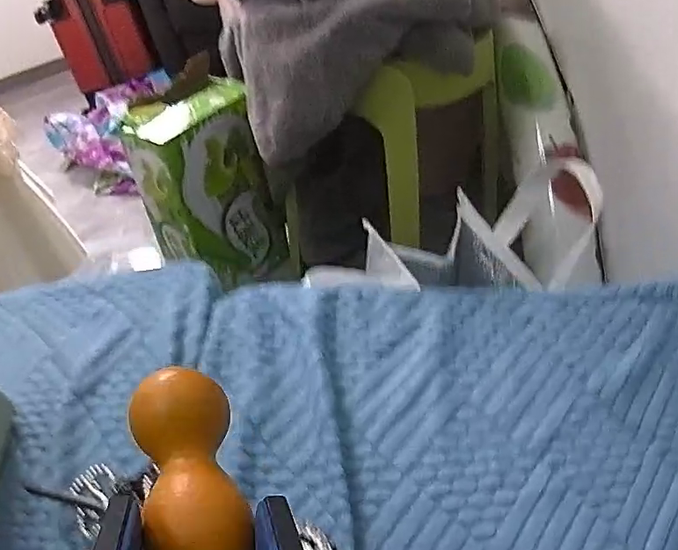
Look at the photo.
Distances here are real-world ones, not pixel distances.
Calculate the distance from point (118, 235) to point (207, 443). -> Approximately 107.9 cm.
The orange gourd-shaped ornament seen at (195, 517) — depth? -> Estimated at 10.5 cm.
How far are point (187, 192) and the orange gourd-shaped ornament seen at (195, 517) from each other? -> roughly 67.7 cm
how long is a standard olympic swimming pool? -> An Olympic swimming pool is 50 metres long.
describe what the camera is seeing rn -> A shiny orange double-bulbed object sits between the gripper's jaws over a blue quilted cover, with a room full of household items behind it.
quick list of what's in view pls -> Orange gourd-shaped object, blue quilted cover, green stool, grey cloth, green box, white bag, red suitcase, colourful fabric
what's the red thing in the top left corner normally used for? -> Packing clothes for travel
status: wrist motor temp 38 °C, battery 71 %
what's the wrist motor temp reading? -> 38 °C
